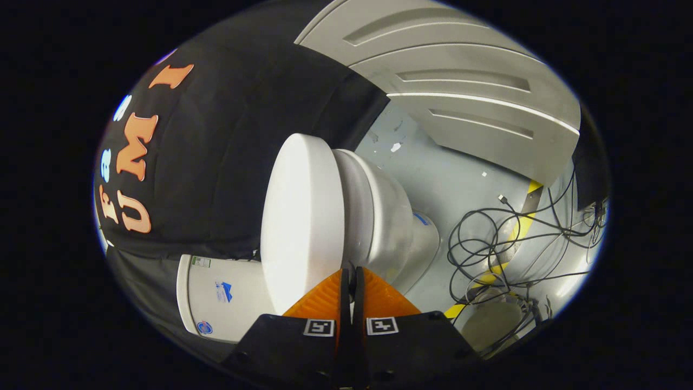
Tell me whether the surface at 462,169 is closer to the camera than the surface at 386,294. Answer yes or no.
no
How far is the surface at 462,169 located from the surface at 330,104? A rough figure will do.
71 cm
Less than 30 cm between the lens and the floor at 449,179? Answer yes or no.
no
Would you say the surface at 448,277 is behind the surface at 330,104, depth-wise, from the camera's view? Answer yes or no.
no
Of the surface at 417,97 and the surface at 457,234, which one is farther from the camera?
the surface at 457,234
